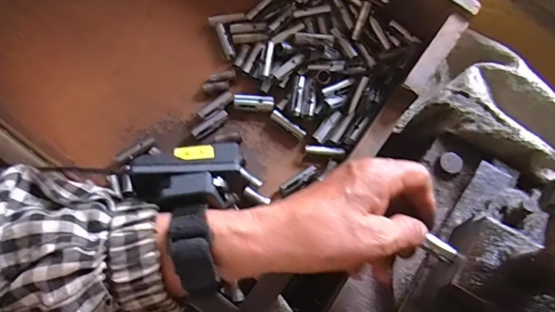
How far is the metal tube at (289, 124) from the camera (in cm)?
40.6
